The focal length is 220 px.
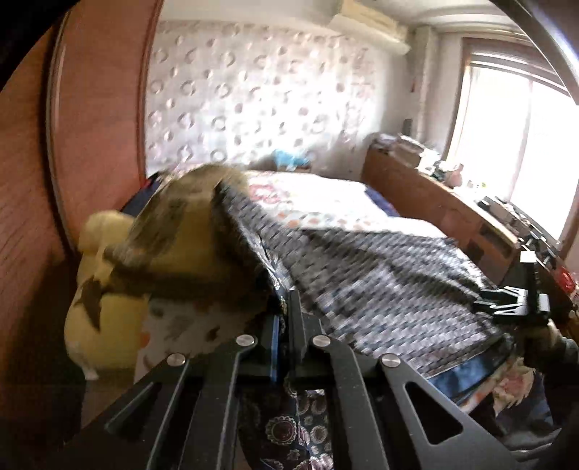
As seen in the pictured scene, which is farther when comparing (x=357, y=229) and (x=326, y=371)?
(x=357, y=229)

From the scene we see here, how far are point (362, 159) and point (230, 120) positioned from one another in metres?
1.383

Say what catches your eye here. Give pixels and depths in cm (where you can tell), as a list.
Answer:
- yellow plush toy (105, 318): 25.1 cm
- olive patterned cushion (181, 231): 26.2 cm
- wooden headboard (94, 119)

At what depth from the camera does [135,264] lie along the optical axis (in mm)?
191

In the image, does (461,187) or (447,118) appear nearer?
(461,187)

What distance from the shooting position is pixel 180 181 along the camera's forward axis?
35.0cm

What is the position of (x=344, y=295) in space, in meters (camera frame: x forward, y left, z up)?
(0.252, -0.071, -0.060)

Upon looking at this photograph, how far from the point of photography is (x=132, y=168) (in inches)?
33.20

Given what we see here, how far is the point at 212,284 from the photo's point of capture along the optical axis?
215mm

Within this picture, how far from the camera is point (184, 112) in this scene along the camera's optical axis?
1548 mm

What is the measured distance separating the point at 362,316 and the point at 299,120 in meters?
1.986

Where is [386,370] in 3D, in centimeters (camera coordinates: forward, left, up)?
(6.0, -3.4, -4.2)

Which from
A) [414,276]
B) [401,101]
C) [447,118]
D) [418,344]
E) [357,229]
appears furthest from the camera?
[401,101]

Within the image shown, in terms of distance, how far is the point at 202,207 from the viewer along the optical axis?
0.296 meters

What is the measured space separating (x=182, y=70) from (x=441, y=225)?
2400 mm

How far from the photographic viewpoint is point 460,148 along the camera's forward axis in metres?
1.449

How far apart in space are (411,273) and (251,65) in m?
1.968

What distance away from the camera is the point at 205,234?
0.847ft
